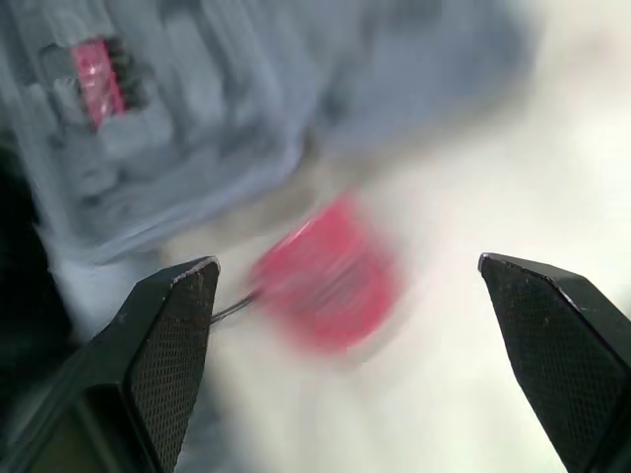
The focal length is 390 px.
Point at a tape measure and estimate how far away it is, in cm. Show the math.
Pixel: (325, 285)
Opposite edges: (271, 249), (347, 346)
Apparent size = √((347 - 271)² + (346 - 249)²) = 123 px
Real size ≈ 5.6 cm
Depth = focal length × real size / apparent size = 390 × 5.6 / 123 = 17.8 cm
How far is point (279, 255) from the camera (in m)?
0.174
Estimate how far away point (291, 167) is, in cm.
17.4
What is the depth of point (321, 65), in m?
0.194
